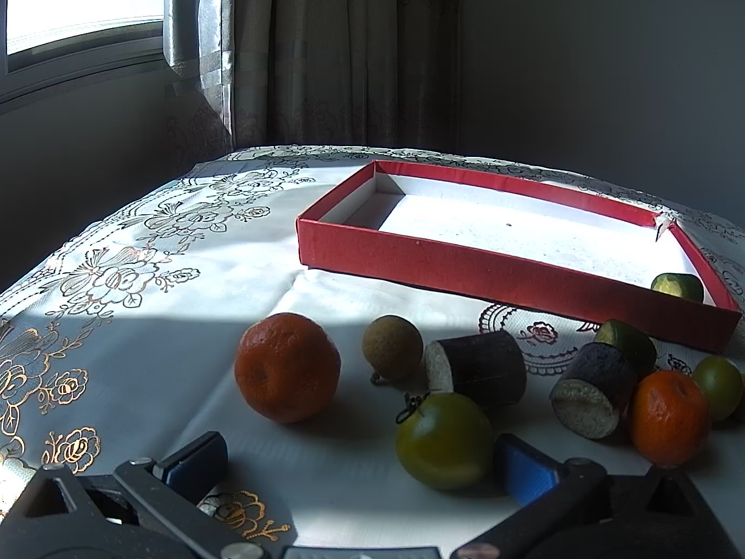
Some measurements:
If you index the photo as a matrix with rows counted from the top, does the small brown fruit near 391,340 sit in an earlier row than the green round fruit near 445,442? Yes.
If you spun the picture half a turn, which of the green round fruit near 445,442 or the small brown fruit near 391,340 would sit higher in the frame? The green round fruit.
